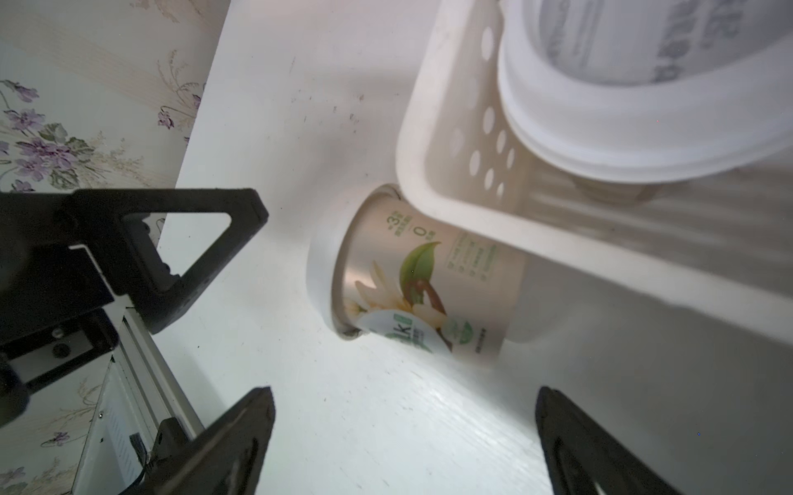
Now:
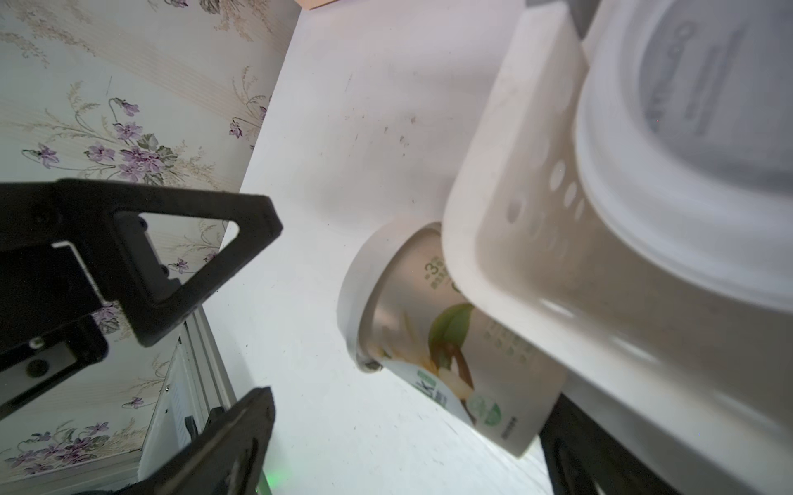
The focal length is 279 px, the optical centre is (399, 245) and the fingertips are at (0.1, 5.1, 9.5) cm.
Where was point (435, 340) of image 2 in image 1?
[406, 280]
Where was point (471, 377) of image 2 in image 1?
[443, 304]
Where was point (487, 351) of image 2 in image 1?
[452, 278]
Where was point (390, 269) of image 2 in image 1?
[353, 230]
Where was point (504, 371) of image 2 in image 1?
[469, 292]
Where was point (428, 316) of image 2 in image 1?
[396, 261]
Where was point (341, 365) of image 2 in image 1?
[307, 343]
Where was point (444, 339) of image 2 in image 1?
[414, 277]
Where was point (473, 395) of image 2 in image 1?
[447, 320]
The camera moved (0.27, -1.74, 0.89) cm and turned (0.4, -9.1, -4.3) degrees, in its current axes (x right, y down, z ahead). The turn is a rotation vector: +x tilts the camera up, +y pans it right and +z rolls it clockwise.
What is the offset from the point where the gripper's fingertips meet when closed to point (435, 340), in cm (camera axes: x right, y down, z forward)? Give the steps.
Match in image 1: (406, 280)
Lens distortion: small
Without the rotation = (406, 280) rotated by (-0.4, 9.1, 4.3) degrees = (448, 285)
Disparity in y = 285 − 340 = -55 px
Pixels from centre = 285 − 245 = 40 px
Depth = (focal length × move down − pixels from centre × move ahead) ÷ disparity = (279 × (-1.74) − 40 × 0.89) ÷ (-55) = (-485.46 − 35.6) ÷ (-55) = -521.06 ÷ (-55) = 9.5 cm
Right of the camera ≈ 1.2 cm
Down from the camera ≈ 3.0 cm
From the fingertips = (right, down, depth) − fingertips = (1.2, 3.0, 9.5) − (0.1, 5.1, 9.5) = (1.1, -2.1, 0.0) cm
Between the fingers? no
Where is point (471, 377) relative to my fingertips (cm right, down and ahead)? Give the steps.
Match in image 1: (443, 304)
Lens distortion: small
Without the rotation = (443, 304) rotated by (-0.4, 9.1, 4.3) degrees = (485, 313)
Disparity in y = 313 − 377 = -64 px
Pixels from centre = 313 − 245 = 68 px
Depth = (focal length × move down − pixels from centre × move ahead) ÷ disparity = (279 × (-1.74) − 68 × 0.89) ÷ (-64) = (-485.46 − 60.52) ÷ (-64) = -545.98 ÷ (-64) = 8.5 cm
Right of the camera ≈ 2.2 cm
Down from the camera ≈ 3.8 cm
From the fingertips = (right, down, depth) − fingertips = (2.2, 3.8, 8.5) − (0.1, 5.1, 9.5) = (2.1, -1.3, -1.0) cm
Between the fingers? maybe
